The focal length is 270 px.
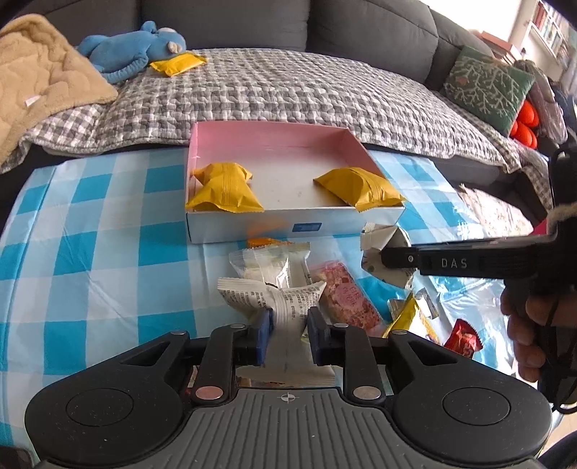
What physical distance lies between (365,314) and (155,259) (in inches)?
8.44

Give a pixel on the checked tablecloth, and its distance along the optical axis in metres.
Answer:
(108, 235), 0.260 metres

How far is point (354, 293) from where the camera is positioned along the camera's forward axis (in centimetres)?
24.1

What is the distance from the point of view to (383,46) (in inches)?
29.85

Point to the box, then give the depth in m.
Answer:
(252, 226), 0.277 m

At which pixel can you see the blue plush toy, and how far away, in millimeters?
[133,51], 435 millimeters

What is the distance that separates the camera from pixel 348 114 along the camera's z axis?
0.45m

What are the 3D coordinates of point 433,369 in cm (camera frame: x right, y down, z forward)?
(4.2, 3.5, 6.5)

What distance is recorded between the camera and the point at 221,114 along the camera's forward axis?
389mm

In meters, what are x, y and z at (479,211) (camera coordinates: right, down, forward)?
(0.466, -0.094, 0.535)

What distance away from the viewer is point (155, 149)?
0.37 meters

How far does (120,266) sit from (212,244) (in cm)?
10.4

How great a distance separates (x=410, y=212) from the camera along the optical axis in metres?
0.38

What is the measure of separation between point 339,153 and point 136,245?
0.35 meters

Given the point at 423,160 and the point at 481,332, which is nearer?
the point at 481,332

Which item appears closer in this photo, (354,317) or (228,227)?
(354,317)

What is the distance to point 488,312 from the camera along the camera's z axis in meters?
0.29

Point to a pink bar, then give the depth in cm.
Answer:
(346,296), 23.8 cm

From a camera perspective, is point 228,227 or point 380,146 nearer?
point 228,227

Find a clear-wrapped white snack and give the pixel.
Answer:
(269, 265)

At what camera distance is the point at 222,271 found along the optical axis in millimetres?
265

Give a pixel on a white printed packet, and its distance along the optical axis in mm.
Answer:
(278,299), 139 mm

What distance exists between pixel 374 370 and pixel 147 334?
210 mm
